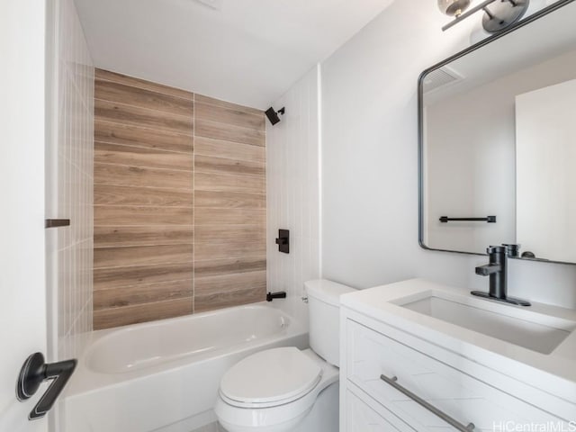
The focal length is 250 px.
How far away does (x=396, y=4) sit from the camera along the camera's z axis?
1.21m

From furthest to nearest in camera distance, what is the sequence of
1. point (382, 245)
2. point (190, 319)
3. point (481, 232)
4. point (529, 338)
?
point (190, 319) → point (382, 245) → point (481, 232) → point (529, 338)

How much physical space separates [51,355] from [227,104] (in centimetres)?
205

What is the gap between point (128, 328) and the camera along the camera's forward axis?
1.75 metres

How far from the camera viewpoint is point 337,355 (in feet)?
4.15

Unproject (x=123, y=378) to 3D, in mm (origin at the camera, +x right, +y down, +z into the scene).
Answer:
(-788, 780, 1195)

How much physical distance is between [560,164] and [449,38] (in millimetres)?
655

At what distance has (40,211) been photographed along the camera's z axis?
486 mm

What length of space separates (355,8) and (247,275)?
6.77ft

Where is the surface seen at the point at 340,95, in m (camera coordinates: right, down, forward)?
(0.33, -0.76, 1.57)

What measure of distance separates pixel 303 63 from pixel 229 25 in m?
0.56

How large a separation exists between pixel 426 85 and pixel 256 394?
1494 mm

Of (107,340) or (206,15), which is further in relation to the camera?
(107,340)

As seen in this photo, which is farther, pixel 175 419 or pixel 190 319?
pixel 190 319

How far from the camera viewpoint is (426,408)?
595mm

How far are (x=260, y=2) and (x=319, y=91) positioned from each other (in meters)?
0.65

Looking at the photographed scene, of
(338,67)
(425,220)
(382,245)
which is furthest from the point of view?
(338,67)

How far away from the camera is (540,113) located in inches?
31.0

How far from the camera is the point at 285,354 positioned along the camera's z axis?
4.31 feet

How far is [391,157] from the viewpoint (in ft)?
4.11

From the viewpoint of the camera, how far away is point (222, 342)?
80.2 inches

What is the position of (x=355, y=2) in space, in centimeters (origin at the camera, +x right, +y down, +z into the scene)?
(34, -106, 123)

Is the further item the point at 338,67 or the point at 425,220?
the point at 338,67
